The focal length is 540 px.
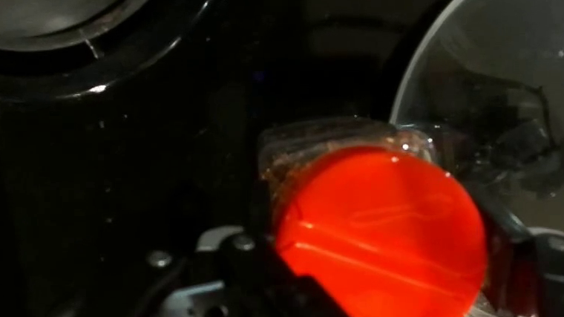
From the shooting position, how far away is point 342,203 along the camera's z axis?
0.14 metres

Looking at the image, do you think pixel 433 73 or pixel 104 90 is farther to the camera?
pixel 104 90

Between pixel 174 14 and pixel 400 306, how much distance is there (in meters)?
0.19

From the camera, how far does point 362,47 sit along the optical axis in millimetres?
279

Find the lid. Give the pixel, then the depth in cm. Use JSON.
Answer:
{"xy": [383, 241], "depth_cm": 14.1}

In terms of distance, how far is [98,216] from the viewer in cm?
29.4

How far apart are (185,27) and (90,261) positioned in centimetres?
13.8

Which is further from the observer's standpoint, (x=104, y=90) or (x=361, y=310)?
(x=104, y=90)

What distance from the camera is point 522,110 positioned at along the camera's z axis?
266mm

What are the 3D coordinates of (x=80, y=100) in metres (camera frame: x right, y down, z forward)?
(-0.106, -0.030, 0.284)

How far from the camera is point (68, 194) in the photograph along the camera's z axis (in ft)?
0.96

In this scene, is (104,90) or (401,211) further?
(104,90)

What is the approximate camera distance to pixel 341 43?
279mm

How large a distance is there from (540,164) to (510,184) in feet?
0.05

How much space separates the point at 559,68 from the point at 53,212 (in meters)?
0.27

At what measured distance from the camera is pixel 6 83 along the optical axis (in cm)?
28.0

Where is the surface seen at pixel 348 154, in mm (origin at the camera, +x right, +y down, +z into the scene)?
(17, -1, 144)

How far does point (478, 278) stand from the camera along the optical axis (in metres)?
0.14
